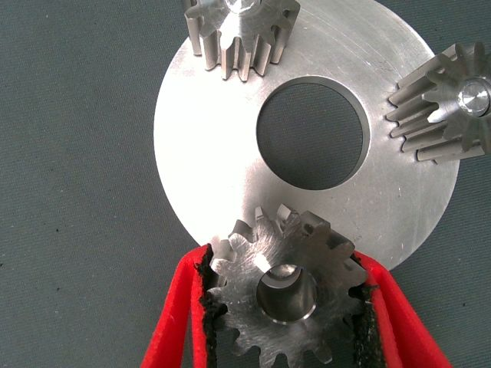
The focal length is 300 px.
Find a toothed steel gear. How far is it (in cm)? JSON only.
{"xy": [287, 271], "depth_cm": 8.6}
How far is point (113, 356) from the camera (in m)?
0.12
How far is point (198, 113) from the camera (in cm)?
12.5
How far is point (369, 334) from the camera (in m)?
0.07
